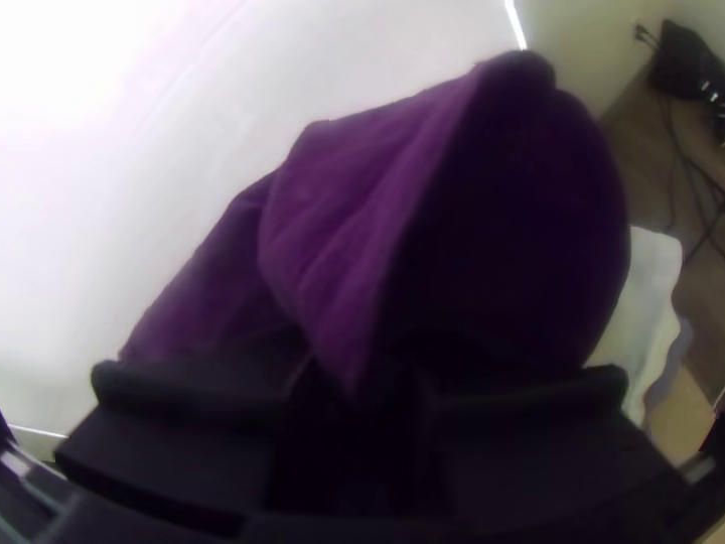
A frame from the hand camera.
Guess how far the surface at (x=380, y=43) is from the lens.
40.7 centimeters.

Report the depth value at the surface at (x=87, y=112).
29.1 centimeters.

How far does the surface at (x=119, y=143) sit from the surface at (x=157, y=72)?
10.9 centimeters.

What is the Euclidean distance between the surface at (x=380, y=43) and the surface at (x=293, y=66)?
13.0 centimeters.

